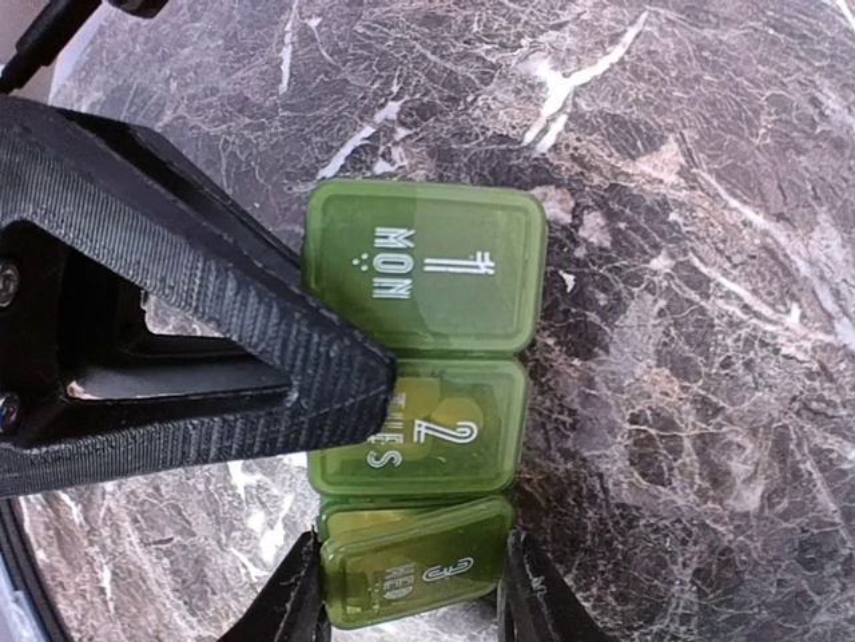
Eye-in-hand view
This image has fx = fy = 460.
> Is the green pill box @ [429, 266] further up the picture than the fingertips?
yes
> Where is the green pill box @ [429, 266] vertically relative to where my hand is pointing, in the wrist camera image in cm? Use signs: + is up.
6.2
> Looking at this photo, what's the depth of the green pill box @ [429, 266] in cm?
7.7
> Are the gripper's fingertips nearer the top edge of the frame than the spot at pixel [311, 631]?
yes
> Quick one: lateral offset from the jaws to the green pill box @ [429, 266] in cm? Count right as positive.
0.2
